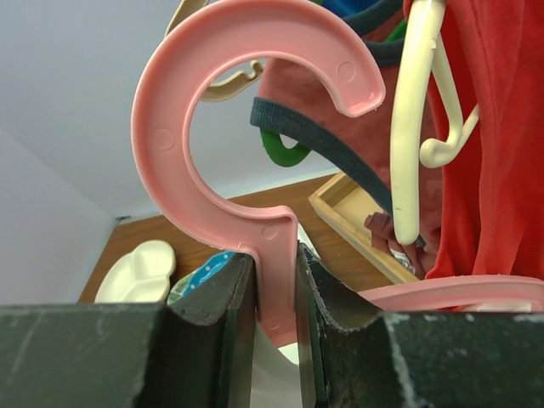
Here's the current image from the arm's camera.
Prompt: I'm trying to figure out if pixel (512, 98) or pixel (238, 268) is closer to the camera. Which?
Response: pixel (238, 268)

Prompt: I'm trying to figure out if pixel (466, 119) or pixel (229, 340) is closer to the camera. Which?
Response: pixel (229, 340)

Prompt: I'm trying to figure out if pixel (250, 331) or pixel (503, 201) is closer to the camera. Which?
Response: pixel (250, 331)

